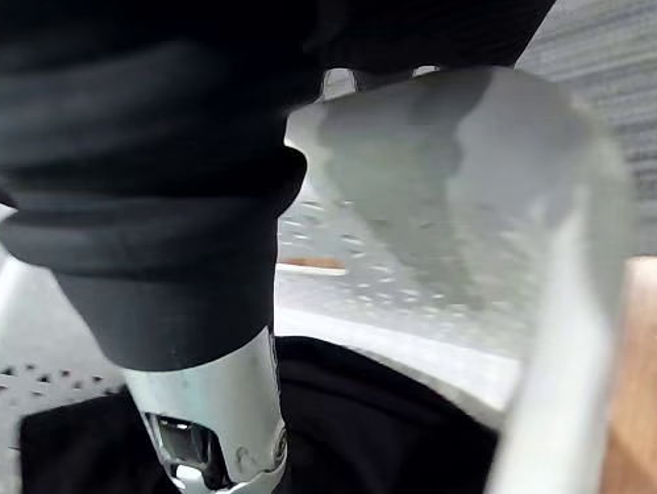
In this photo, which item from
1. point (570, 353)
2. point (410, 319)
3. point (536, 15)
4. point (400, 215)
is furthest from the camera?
point (410, 319)

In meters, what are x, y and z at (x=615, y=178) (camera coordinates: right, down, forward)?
(0.067, -0.016, 0.094)

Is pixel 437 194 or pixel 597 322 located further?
pixel 437 194

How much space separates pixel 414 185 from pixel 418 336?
100mm

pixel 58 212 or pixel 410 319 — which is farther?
pixel 410 319

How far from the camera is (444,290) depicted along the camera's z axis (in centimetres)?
13.1

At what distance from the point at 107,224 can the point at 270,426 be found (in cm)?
4.5

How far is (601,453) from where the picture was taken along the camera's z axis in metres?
0.07

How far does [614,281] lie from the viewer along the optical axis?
0.286 ft

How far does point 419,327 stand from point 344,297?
0.04 meters

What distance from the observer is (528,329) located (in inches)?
4.08

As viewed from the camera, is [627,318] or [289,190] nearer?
[289,190]

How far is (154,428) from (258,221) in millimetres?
37

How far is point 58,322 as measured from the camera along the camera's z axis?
200mm

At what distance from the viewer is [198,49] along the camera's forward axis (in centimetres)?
4.9

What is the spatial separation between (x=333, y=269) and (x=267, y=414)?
85 millimetres

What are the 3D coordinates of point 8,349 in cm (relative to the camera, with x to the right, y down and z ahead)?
(-15.2, 4.9, 18.7)

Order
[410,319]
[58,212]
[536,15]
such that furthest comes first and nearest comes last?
1. [410,319]
2. [536,15]
3. [58,212]

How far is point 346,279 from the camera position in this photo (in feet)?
0.51

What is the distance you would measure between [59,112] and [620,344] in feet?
0.36

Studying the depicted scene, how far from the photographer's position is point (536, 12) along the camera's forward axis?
10.9cm

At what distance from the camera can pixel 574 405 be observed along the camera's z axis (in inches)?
2.98

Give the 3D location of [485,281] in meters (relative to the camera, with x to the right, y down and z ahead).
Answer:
(0.045, 0.010, 0.113)
